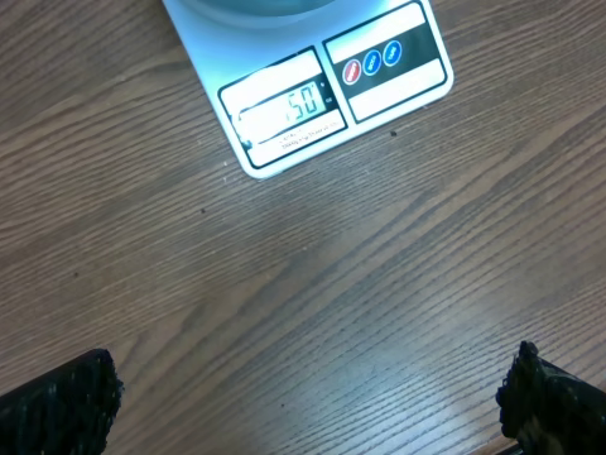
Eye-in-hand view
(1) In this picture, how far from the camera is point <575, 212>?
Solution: About 0.290 meters from the camera.
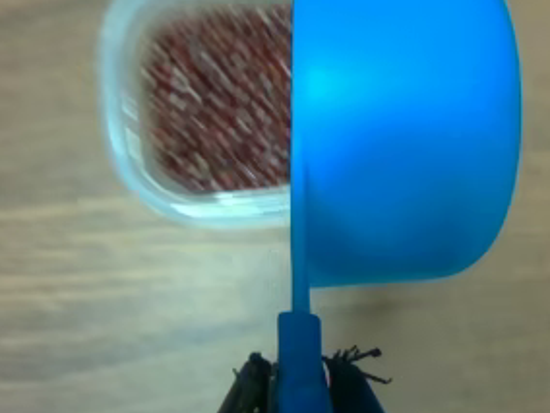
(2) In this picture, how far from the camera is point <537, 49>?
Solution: About 0.336 meters from the camera.
